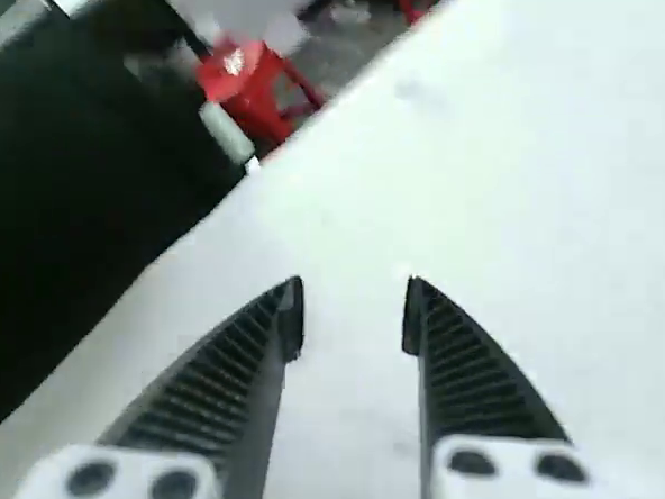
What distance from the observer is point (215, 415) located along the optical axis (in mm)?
93

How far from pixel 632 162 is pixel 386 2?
1868mm

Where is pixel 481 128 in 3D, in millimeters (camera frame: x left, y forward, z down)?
(-120, 403, -97)

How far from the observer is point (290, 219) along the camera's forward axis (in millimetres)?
452

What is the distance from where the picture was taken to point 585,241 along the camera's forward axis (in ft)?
0.948

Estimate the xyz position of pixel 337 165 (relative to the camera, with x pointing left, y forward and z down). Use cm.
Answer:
(-0.5, 47.1, -7.8)

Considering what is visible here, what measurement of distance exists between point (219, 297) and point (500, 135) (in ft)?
0.862

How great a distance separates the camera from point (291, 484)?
28.5 cm

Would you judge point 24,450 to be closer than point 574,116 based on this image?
No

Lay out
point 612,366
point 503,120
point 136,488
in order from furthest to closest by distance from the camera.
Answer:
point 503,120 → point 612,366 → point 136,488

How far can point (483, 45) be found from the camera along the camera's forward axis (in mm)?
479

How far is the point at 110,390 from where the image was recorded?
0.432 m

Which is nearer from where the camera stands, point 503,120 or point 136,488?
point 136,488

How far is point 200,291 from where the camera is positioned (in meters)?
0.455

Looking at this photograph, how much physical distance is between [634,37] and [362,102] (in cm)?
24.6

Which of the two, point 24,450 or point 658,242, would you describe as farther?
point 24,450

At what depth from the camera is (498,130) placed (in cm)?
39.2

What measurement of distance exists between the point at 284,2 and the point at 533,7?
5.296ft

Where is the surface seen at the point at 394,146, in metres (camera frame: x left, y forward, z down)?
(-0.055, 0.443, -0.091)

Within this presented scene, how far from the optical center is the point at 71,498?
0.071 m

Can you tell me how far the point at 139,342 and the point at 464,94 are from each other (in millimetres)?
361

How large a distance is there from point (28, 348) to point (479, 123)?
0.458 meters

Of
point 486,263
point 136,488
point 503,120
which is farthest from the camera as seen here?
point 503,120
